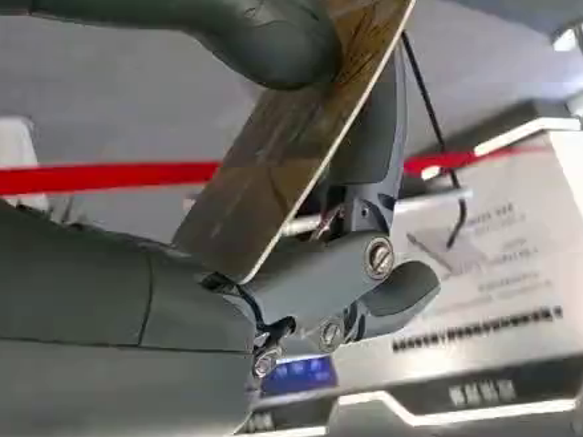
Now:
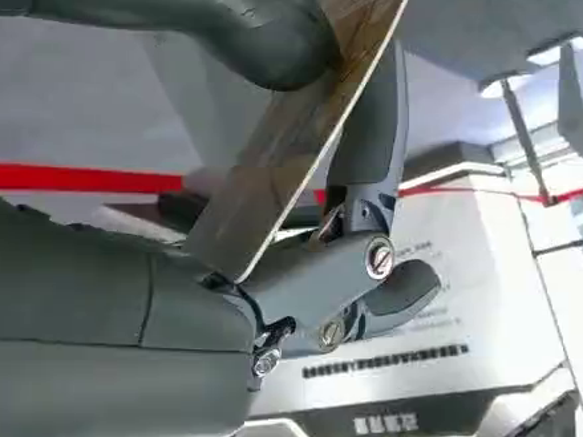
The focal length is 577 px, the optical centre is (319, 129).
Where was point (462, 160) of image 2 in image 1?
[538, 117]
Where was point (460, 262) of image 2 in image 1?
[545, 223]
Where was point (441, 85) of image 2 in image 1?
[511, 40]
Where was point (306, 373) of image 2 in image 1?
[395, 346]
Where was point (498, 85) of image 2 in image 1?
[571, 34]
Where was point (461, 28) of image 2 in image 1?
out of view
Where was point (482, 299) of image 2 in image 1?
[572, 259]
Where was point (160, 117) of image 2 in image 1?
[226, 105]
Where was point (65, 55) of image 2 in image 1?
[129, 52]
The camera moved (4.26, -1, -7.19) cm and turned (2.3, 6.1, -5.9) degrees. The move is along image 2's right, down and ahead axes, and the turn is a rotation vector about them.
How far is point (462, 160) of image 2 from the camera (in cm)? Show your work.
In image 1: (538, 117)
Lens distortion: small
Corrected for the turn = (538, 117) rotated by (-2.3, -6.1, 5.9) degrees = (469, 159)
Parallax in x = 469 − 462 = 7 px, too small to triangulate
Depth ≈ 531.7 cm
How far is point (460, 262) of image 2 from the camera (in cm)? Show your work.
In image 1: (545, 223)
Lens distortion: small
Corrected for the turn = (545, 223) rotated by (-2.3, -6.1, 5.9) degrees = (467, 262)
Parallax in x = 467 − 460 = 7 px, too small to triangulate
Depth ≈ 504.3 cm
